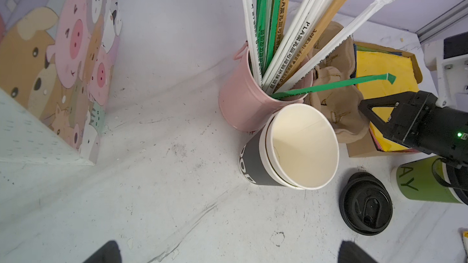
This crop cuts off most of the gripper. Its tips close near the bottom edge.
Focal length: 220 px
With respect to the fingers, the lid at pixel x=365, y=204 is located on the right.
Projected onto the approach axis, the distance from the fingertips to the lid at pixel x=365, y=204 comes to 209 millimeters.
